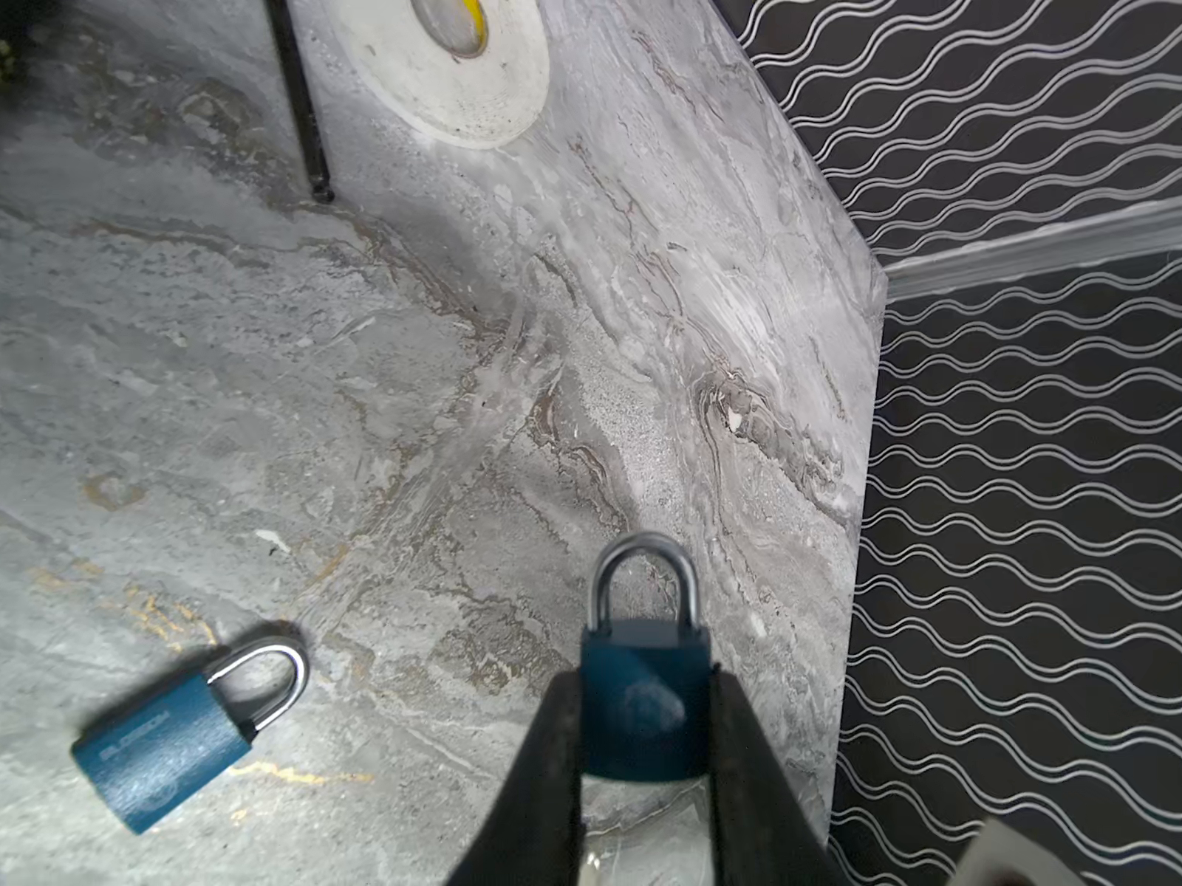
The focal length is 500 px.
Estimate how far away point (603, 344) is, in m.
0.33
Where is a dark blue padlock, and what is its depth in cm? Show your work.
Position in the image: (643, 669)
Endpoints: (581, 656), (710, 656)
Size in the image = 710 - 581 = 129 px
True size: about 2.3 cm
Distance = focal length * true size / size in the image = 500 * 2.3 / 129 = 8.9 cm
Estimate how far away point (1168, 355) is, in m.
0.52
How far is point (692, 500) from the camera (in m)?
0.39
